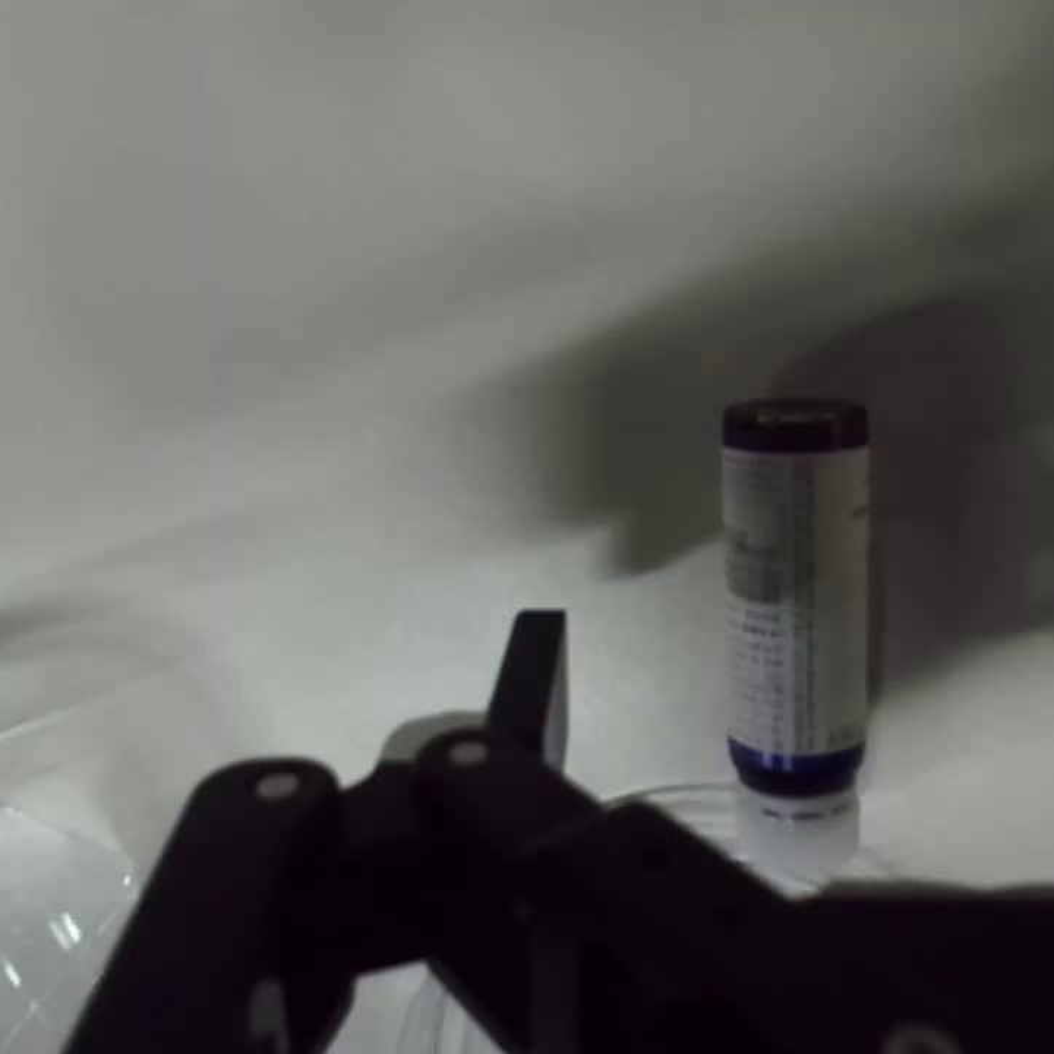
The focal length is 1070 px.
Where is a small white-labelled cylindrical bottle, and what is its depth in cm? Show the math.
Location: (800, 600)
Edge pixels: (795, 399), (801, 818)
Size in pixels = √((801 − 795)² + (818 − 399)²) = 419 px
Physical size ≈ 7.4 cm
Distance = focal length × physical size ÷ size in pixels = 1070 × 7.4 ÷ 419 = 18.9 cm
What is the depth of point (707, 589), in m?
0.195
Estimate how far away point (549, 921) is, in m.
0.094
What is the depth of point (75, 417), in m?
0.196
